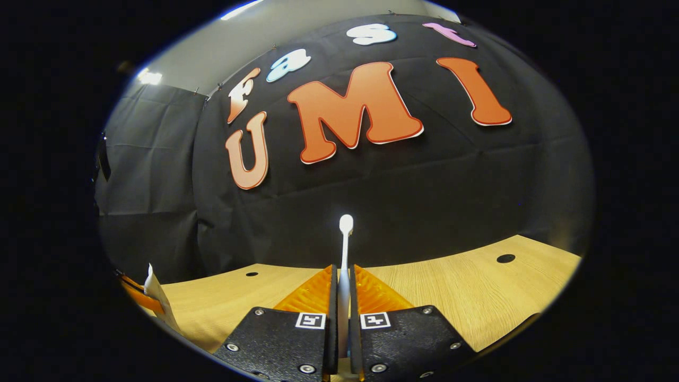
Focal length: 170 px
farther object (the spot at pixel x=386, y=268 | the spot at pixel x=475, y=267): spot at pixel x=386, y=268
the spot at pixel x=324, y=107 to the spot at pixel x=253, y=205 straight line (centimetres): 50
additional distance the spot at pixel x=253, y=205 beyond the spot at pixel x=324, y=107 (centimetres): 19
